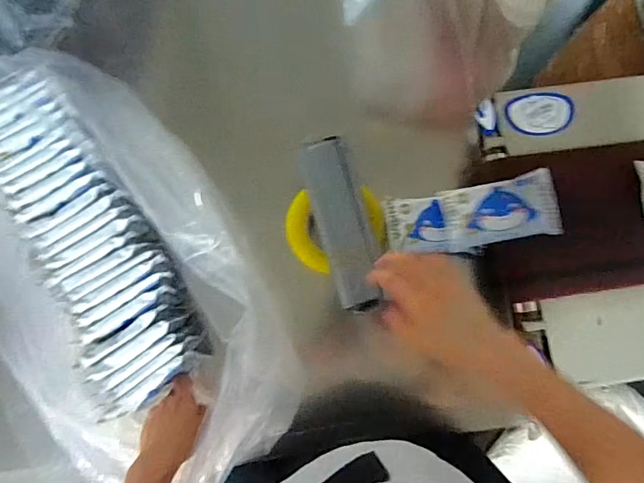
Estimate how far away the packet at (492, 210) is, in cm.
60.0
